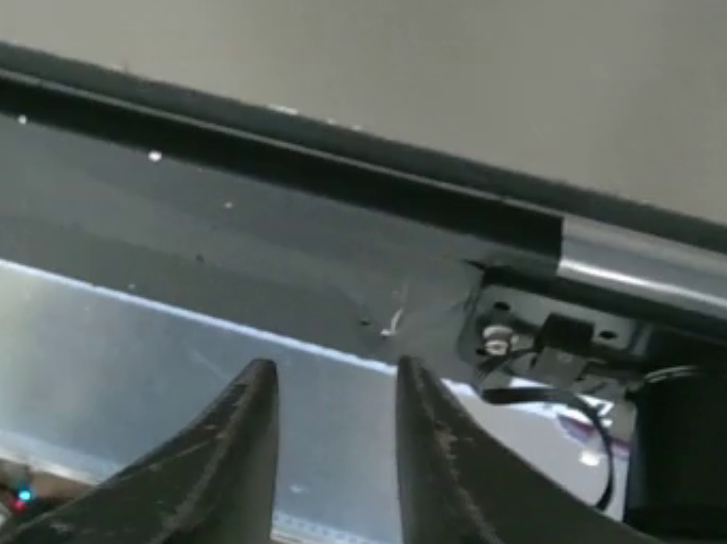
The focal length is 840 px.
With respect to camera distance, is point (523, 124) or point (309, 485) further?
point (309, 485)

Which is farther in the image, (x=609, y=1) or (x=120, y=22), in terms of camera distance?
(x=120, y=22)

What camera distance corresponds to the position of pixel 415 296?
1.101 feet

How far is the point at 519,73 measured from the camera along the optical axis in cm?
22.7

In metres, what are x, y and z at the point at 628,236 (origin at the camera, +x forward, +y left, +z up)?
(0.282, -0.090, 0.012)

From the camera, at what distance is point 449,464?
0.094m

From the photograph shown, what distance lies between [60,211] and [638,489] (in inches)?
10.01

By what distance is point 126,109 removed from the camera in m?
0.297

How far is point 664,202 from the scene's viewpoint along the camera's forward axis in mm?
259

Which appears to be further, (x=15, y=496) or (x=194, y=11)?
(x=15, y=496)

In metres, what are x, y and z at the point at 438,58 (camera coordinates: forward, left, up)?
(0.230, -0.021, 0.059)

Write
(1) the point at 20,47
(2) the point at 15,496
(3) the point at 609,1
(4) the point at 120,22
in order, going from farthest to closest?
(2) the point at 15,496 > (1) the point at 20,47 > (4) the point at 120,22 > (3) the point at 609,1

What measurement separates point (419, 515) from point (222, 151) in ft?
0.708

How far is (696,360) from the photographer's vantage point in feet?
0.987

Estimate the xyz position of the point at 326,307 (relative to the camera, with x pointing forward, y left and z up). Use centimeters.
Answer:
(36.2, 1.6, -1.5)

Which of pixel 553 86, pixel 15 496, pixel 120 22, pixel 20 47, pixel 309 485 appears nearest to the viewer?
pixel 553 86

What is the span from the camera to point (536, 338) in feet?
1.095

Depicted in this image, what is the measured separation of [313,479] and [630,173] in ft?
1.316

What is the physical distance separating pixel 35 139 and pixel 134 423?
1.076 ft

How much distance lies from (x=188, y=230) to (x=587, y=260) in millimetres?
157

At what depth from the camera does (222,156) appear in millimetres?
298

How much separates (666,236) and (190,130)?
6.64 inches

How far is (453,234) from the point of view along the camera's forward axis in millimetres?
297
